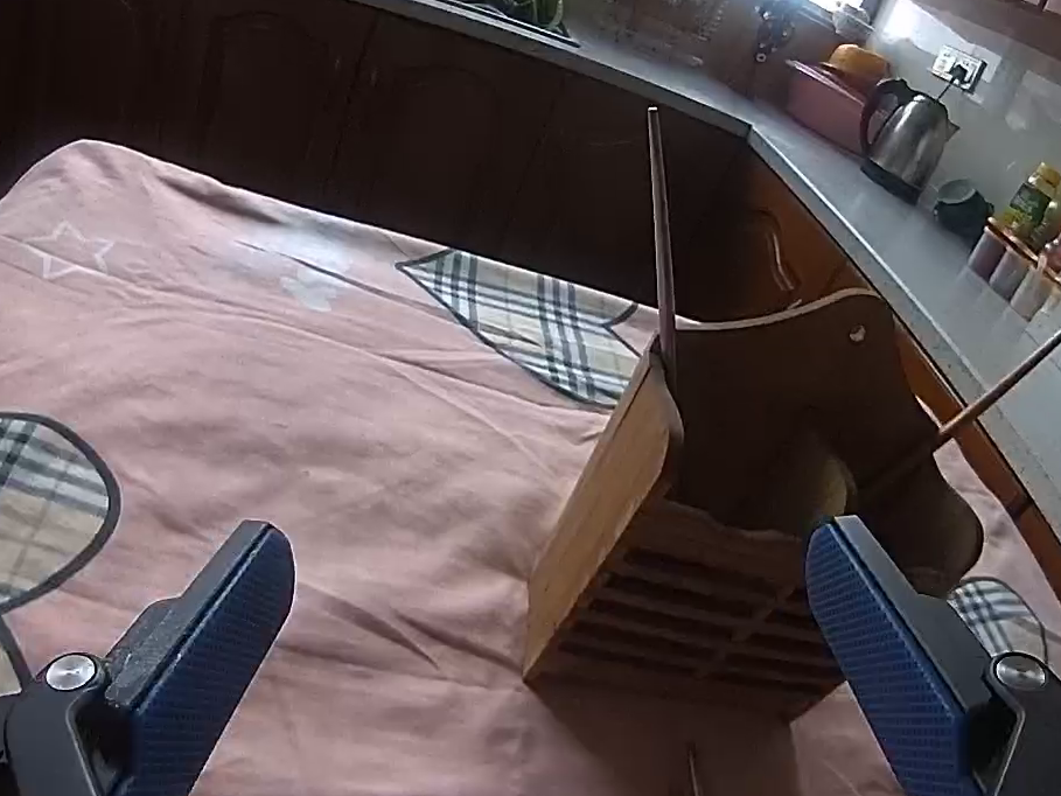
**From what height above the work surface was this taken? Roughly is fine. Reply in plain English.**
It's 250mm up.

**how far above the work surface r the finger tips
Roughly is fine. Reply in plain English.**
The tips are 158mm up.

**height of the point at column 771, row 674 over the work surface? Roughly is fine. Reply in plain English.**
It's 36mm up.

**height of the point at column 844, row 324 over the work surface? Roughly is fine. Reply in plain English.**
It's 167mm up.

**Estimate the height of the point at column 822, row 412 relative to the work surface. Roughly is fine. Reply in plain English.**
Its height is 132mm.

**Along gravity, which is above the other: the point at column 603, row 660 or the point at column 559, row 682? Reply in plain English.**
It's the point at column 603, row 660.

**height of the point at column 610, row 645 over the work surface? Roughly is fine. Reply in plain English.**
It's 34mm up.

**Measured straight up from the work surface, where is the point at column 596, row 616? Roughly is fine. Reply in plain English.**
Its height is 50mm.

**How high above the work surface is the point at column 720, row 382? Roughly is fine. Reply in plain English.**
It's 128mm up.

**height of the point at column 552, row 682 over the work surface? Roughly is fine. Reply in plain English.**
It's 0mm up.

